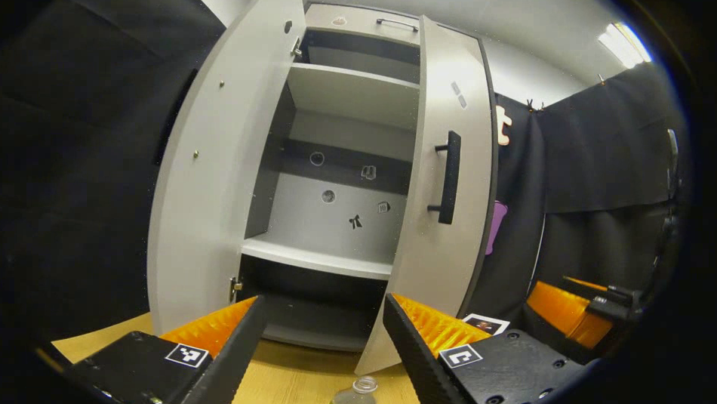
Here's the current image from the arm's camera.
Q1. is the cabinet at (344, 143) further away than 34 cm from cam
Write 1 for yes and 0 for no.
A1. 1

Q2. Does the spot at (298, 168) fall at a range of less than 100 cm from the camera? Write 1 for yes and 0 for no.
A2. 1

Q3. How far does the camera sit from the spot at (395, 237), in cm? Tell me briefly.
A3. About 71.1 cm.

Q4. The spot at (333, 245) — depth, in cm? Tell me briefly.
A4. Maybe 68.6 cm.

